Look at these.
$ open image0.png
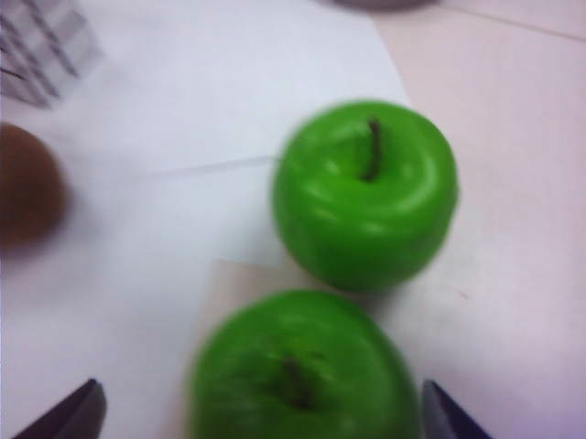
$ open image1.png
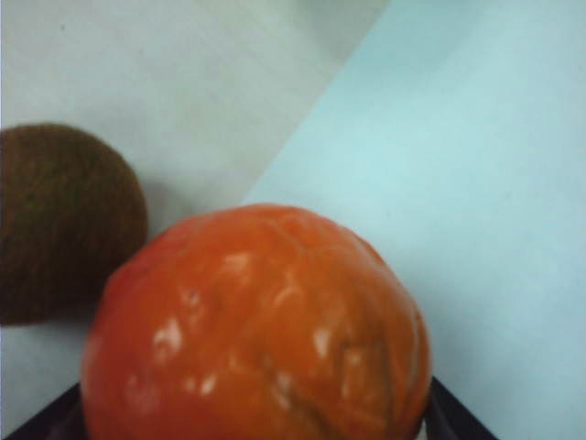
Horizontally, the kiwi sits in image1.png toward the left.
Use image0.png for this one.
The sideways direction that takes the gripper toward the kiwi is left.
